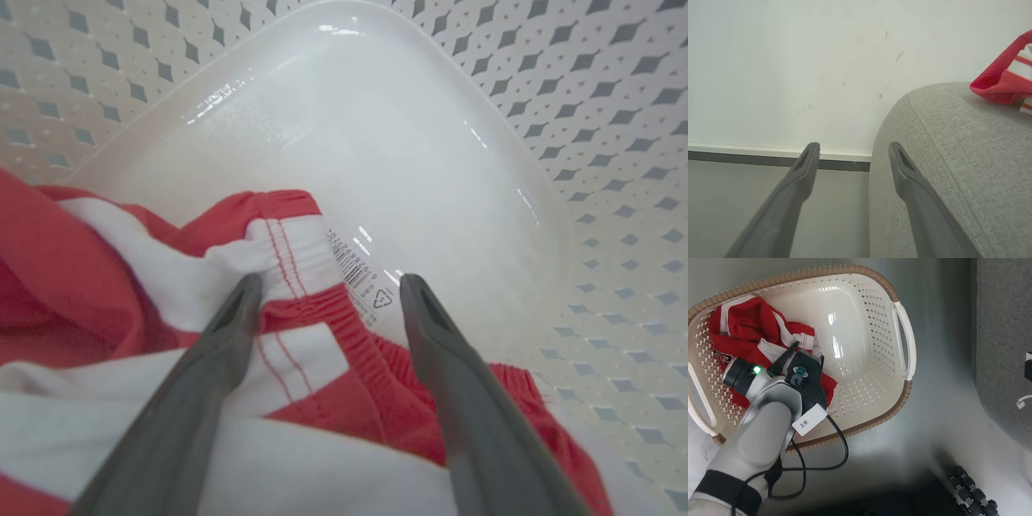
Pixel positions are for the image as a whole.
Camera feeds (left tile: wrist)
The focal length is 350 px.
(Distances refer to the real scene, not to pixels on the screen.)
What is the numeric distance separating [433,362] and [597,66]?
0.119 m

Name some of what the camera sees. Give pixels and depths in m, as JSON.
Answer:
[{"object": "printed barcode tag", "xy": [356, 269], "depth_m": 0.156}, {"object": "basket", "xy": [658, 144], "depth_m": 0.121}]

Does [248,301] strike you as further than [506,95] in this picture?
No

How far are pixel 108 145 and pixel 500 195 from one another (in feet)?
0.583

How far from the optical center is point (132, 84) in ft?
0.423

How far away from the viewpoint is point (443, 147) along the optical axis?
0.554 feet

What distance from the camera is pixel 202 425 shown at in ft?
0.220

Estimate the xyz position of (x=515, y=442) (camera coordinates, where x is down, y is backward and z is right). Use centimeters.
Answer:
(3.4, -6.2, 3.1)

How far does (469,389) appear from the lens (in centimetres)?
7.3

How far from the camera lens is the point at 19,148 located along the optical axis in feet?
0.372

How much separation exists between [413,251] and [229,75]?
114mm

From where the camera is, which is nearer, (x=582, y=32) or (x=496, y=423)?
(x=496, y=423)

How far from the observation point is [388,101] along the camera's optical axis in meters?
0.167

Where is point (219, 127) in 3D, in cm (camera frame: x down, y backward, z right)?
(-5.9, -15.5, -5.6)

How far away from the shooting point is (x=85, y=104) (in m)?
0.121

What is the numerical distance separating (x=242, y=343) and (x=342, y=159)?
0.352 feet

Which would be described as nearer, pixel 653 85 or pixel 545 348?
pixel 653 85

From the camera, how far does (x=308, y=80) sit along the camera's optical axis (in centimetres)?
16.0
